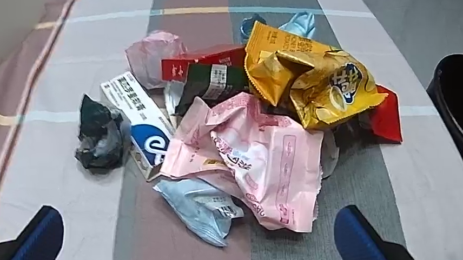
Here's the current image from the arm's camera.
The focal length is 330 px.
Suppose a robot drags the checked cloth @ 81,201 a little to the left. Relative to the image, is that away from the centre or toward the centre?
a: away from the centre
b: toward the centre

a

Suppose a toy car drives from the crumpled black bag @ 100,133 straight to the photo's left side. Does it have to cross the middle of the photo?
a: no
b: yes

a

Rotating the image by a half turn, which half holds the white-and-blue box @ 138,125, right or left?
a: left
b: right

b

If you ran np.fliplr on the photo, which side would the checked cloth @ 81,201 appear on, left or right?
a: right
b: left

a

